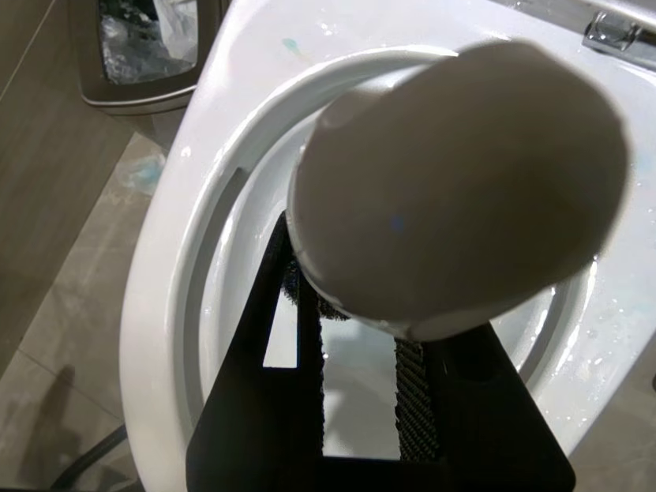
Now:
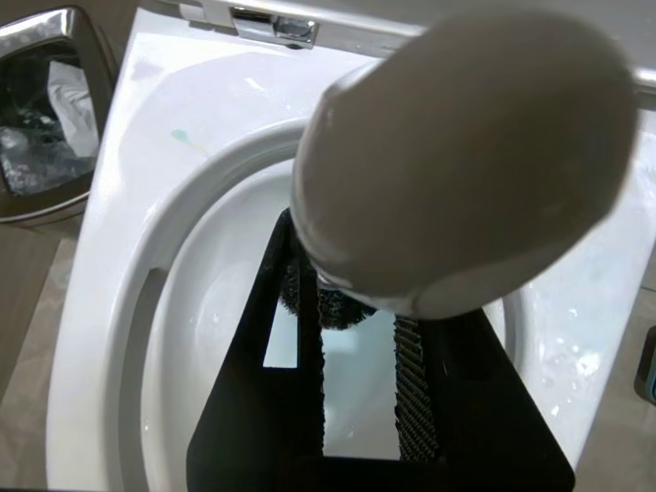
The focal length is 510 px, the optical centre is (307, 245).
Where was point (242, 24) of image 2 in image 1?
out of view
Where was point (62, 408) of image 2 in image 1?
[142, 274]
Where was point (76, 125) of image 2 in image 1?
[173, 27]
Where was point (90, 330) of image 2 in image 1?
[177, 210]
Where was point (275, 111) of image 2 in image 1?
[384, 37]
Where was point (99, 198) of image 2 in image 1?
[204, 91]
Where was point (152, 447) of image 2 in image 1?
[208, 329]
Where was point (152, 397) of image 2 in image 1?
[215, 285]
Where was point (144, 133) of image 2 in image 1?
[257, 37]
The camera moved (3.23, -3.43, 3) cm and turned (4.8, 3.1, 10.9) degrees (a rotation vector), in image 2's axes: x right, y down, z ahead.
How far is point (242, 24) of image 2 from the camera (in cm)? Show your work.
Same point in image 1: out of view, so can't triangulate
Estimated depth: about 35.8 cm
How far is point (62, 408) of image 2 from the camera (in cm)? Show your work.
Same point in image 1: (142, 274)
Lens distortion: small
Without the rotation = (142, 274) rotated by (-4.8, -3.1, -10.9) degrees = (122, 352)
Shift in x = 122 - 62 = 60 px
Pixels from centre = 122 - 307 = -185 px
Depth = (focal length * move right - pixels from centre * move ahead) / shift = (510 * 3.23 - (-185) * 3) / 60 = (1647.3 - (-555)) / 60 = 2202.3 / 60 = 36.7 cm
